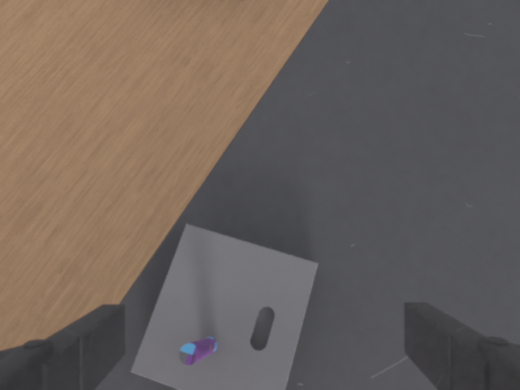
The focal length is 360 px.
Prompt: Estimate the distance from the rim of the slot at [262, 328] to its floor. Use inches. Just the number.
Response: 0.3

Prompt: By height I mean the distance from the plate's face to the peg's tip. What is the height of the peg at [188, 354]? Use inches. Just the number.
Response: 1.8

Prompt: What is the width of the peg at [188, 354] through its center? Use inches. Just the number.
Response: 0.3

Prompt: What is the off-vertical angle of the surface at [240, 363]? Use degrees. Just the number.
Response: 90

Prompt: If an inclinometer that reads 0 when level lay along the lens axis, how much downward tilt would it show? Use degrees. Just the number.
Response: 72

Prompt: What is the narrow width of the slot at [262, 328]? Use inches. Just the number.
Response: 0.4

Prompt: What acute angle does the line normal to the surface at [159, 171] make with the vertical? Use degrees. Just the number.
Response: 0

